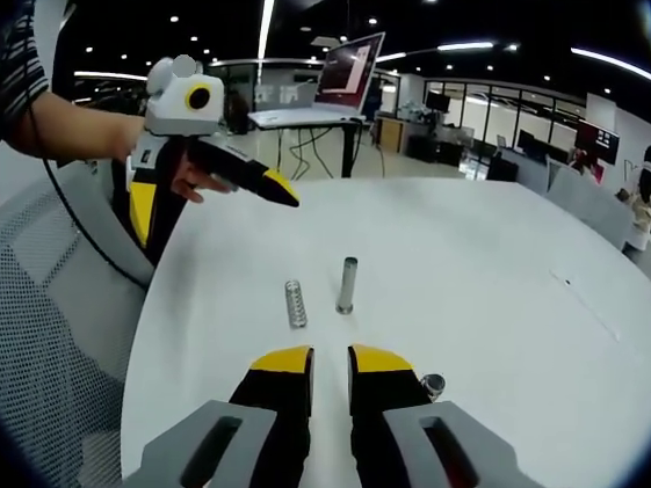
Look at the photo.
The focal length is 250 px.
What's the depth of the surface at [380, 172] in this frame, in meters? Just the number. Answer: 3.509
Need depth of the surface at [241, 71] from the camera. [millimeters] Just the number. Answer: 4275
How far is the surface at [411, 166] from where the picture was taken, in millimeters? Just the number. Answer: 4036
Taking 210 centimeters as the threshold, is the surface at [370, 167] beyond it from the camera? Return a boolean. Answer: True
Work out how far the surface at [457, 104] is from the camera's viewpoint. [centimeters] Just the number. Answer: 445.9
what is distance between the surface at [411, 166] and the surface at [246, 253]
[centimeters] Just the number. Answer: 430.1
